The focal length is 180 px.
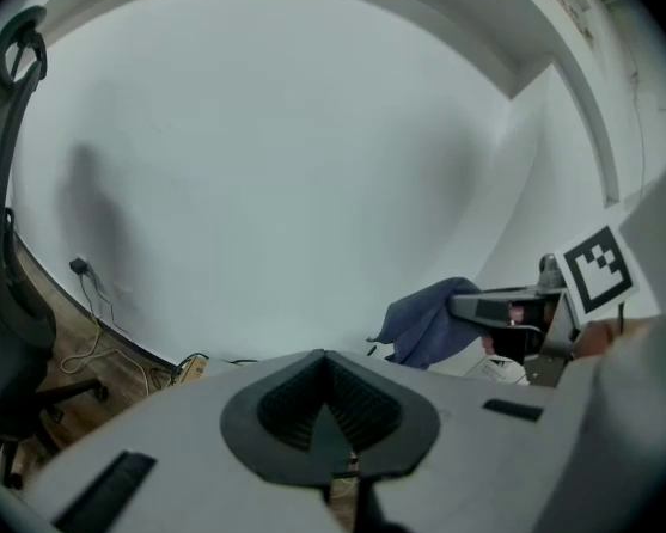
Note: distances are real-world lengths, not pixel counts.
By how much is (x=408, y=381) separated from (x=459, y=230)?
0.434 m

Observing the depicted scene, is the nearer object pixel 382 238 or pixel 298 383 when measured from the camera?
pixel 298 383

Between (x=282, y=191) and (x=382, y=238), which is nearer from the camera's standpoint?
(x=282, y=191)

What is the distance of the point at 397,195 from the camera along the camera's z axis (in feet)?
1.123

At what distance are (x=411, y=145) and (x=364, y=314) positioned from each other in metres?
0.417

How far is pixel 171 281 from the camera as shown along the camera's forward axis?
397mm

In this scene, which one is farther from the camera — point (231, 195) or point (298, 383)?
point (231, 195)

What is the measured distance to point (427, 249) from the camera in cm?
40.0

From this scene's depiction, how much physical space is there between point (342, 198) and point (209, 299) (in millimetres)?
431

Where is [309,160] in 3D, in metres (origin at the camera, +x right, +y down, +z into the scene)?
(-0.043, -0.198, 0.305)

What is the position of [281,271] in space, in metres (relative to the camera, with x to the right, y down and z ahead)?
(-0.119, 0.013, 0.407)

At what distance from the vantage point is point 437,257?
41.0 centimetres

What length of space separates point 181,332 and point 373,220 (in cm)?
68.5

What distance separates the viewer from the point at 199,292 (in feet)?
1.371

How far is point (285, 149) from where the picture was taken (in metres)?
0.293

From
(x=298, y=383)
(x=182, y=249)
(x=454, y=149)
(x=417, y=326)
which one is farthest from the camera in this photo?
(x=182, y=249)

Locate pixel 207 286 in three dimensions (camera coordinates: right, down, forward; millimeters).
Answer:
(-328, 54, 411)

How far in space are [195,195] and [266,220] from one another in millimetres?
171

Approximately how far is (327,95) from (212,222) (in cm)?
34.8

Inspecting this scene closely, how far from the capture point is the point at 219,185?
12.22 inches

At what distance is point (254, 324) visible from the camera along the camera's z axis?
1.558 ft

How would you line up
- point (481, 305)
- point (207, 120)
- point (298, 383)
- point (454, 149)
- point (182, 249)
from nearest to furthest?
point (298, 383)
point (481, 305)
point (207, 120)
point (454, 149)
point (182, 249)

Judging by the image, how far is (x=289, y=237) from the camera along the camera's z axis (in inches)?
14.58
